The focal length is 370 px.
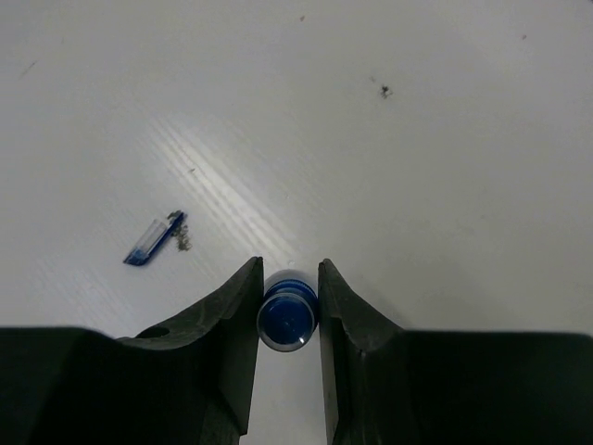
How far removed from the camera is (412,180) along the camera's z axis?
0.780 ft

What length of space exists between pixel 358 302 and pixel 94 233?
0.220 m

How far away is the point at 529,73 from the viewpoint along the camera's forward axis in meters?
0.241

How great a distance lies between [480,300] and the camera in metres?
0.225

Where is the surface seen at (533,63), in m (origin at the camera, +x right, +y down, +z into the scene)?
(0.154, -0.105, 0.242)

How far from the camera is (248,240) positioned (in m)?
0.240

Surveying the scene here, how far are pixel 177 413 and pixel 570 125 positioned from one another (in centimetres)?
27.8

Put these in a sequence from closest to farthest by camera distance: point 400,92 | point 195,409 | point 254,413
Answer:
point 195,409 < point 254,413 < point 400,92

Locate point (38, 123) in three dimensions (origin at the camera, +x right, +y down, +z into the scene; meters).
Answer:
(-0.194, -0.070, 0.263)

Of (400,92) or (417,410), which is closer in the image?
(417,410)

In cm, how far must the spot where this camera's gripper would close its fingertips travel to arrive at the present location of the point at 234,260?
9.9

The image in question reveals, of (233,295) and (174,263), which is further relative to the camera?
(174,263)

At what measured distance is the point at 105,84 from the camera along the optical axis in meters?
0.263

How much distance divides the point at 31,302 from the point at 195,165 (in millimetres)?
146

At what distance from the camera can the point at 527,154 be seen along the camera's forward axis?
0.235m

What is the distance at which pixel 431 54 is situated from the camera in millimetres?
248

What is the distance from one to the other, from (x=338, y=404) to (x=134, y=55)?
28.6 centimetres

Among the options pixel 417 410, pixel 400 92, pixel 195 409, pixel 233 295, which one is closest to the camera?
pixel 417 410

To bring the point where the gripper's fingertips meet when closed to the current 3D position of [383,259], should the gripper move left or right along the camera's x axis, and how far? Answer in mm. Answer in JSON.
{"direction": "right", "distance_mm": 56}

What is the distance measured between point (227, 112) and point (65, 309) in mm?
173

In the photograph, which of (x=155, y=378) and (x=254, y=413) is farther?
(x=254, y=413)

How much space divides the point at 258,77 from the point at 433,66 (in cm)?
12.0

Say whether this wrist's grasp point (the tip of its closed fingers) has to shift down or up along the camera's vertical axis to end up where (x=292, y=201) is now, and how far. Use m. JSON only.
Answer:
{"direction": "up", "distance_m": 0.031}

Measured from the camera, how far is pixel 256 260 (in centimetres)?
14.2

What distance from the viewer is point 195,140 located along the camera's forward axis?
9.93 inches

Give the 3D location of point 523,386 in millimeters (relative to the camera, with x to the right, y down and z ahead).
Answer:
(19, 14, 31)

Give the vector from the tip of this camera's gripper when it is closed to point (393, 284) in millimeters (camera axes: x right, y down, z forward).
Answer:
(62, 21, 81)
